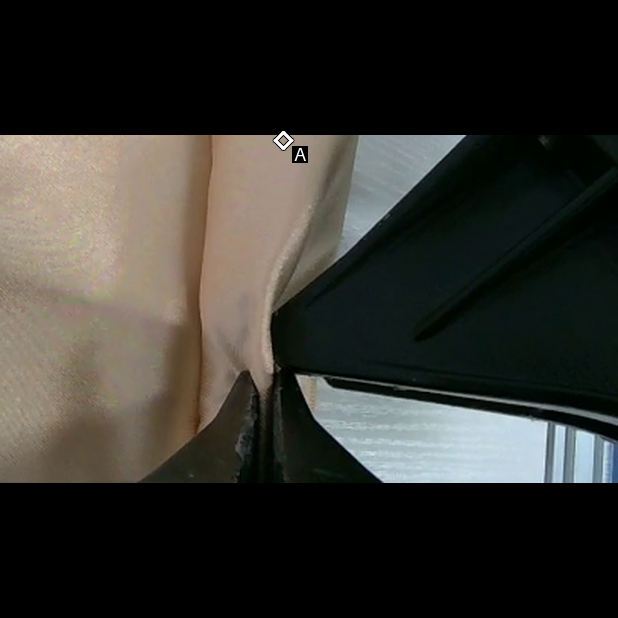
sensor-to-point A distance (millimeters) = 150
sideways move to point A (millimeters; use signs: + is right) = 6
